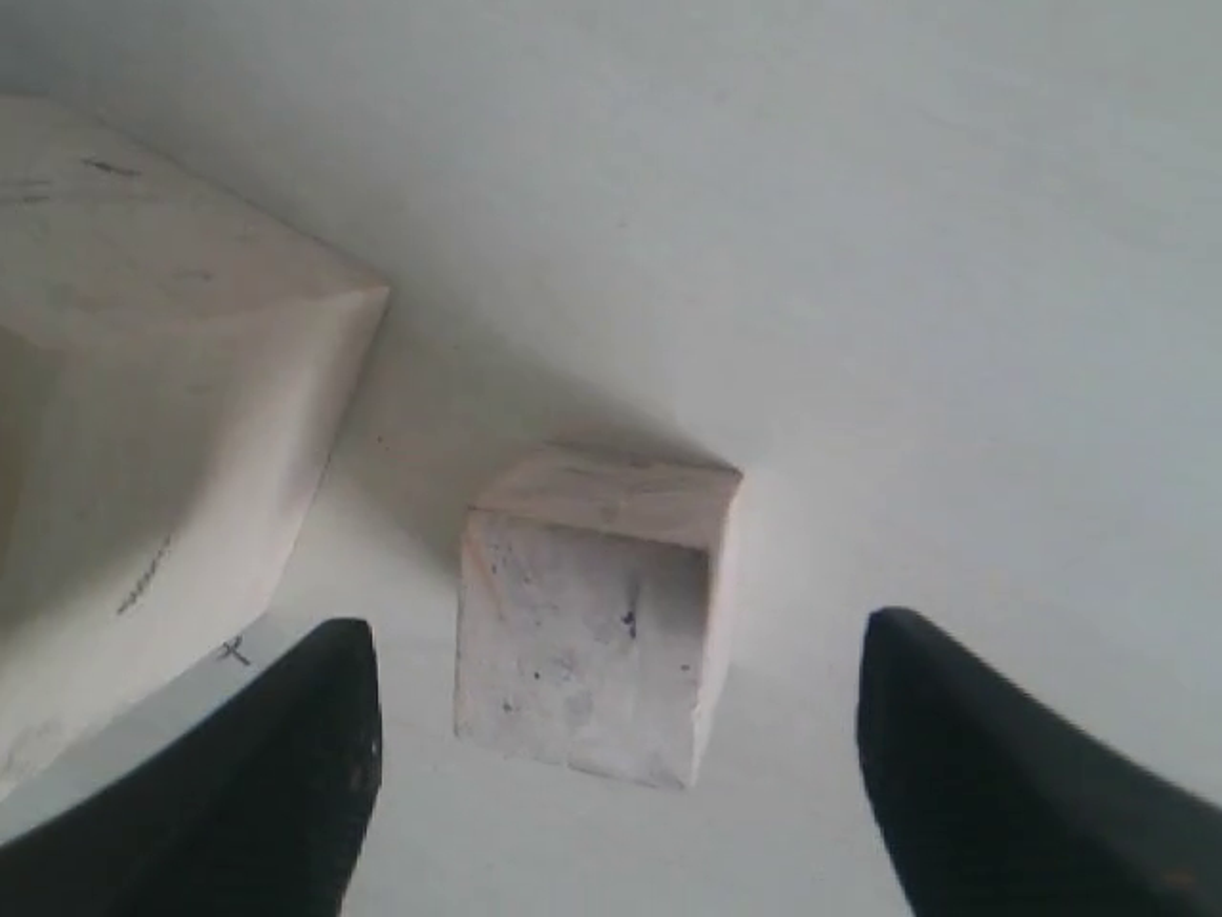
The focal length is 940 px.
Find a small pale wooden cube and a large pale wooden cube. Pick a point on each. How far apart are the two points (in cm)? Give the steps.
Small pale wooden cube: pixel (592, 602), depth ~ 13.7 cm
Large pale wooden cube: pixel (184, 339), depth ~ 12.7 cm
Gap across the image ~ 6.6 cm
Depth gap = 13.7 - 12.7 = 1.0 cm
Distance = sqrt(gap across the image**2 + depth gap**2) = sqrt(6.6**2 + 1.0**2) = 6.7 cm
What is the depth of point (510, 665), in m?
0.143
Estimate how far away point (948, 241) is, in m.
0.150
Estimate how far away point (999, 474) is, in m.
0.156
